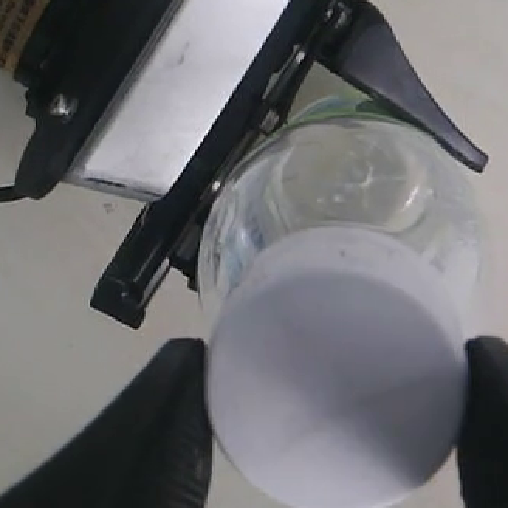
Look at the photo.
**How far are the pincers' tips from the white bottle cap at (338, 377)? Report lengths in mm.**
18

